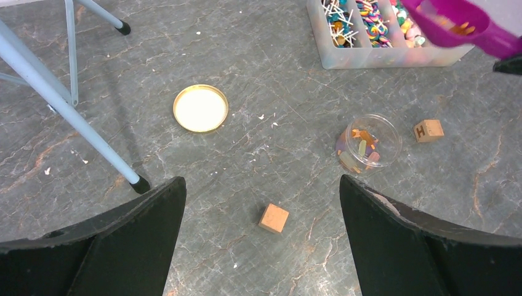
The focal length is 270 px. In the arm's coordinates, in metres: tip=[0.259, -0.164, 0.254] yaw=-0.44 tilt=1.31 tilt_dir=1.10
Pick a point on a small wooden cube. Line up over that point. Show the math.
Small wooden cube: at (274, 217)
Where the gripper would land: (242, 233)
Offset right in the image ≈ 0.042 m
Offset up in the image ≈ 0.017 m
Image right, in the arm's axes = (cos(yaw), sin(yaw)) = (cos(-0.44), sin(-0.44)) = (0.905, -0.426)
Image up, in the arm's axes = (-sin(yaw), cos(yaw)) = (0.426, 0.905)
Move = offset right * image right + offset up * image up = 0.042 * (0.905, -0.426) + 0.017 * (0.426, 0.905) = (0.045, -0.003) m
New position = tip + move = (0.259, -0.164) + (0.045, -0.003) = (0.304, -0.167) m
Length of the move = sqrt(0.045^2 + (-0.003)^2) = 0.045 m
Already lined up (within 0.02 m)? 0.045 >= 0.02, so no
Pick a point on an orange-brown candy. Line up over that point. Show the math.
Orange-brown candy: at (367, 137)
Where the gripper would land: (242, 233)
Offset right in the image ≈ 0.200 m
Offset up in the image ≈ 0.150 m
Image right, in the arm's axes = (cos(yaw), sin(yaw)) = (cos(-0.44), sin(-0.44)) = (0.905, -0.426)
Image up, in the arm's axes = (-sin(yaw), cos(yaw)) = (0.426, 0.905)
Move = offset right * image right + offset up * image up = 0.200 * (0.905, -0.426) + 0.150 * (0.426, 0.905) = (0.245, 0.051) m
New position = tip + move = (0.259, -0.164) + (0.245, 0.051) = (0.504, -0.113) m
Length of the move = sqrt(0.245^2 + 0.051^2) = 0.250 m
Already lined up (within 0.02 m)? 0.250 >= 0.02, so no
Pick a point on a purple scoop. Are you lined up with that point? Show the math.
Purple scoop: at (499, 43)
Where the gripper would land: (242, 233)
Offset right in the image ≈ 0.282 m
Offset up in the image ≈ 0.189 m
Image right, in the arm's axes = (cos(yaw), sin(yaw)) = (cos(-0.44), sin(-0.44)) = (0.905, -0.426)
Image up, in the arm's axes = (-sin(yaw), cos(yaw)) = (0.426, 0.905)
Move = offset right * image right + offset up * image up = 0.282 * (0.905, -0.426) + 0.189 * (0.426, 0.905) = (0.336, 0.051) m
New position = tip + move = (0.259, -0.164) + (0.336, 0.051) = (0.595, -0.113) m
Length of the move = sqrt(0.336^2 + 0.051^2) = 0.340 m
Lined up (within 0.02 m)? 0.340 >= 0.02, so no
